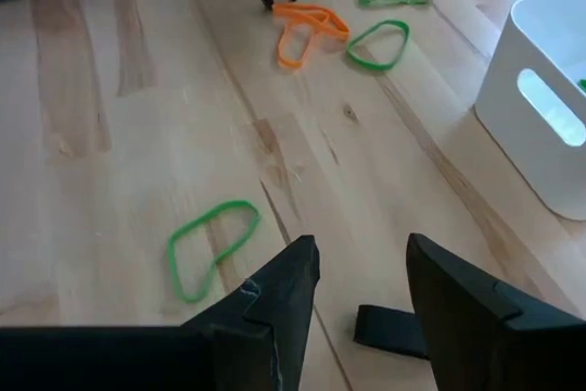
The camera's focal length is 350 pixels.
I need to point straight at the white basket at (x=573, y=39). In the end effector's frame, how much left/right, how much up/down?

18.2 cm to the right and 7.2 cm up.

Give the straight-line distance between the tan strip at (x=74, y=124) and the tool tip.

Approximately 26.1 cm.

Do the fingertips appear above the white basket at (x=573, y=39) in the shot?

No.

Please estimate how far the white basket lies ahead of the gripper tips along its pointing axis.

21.2 cm.

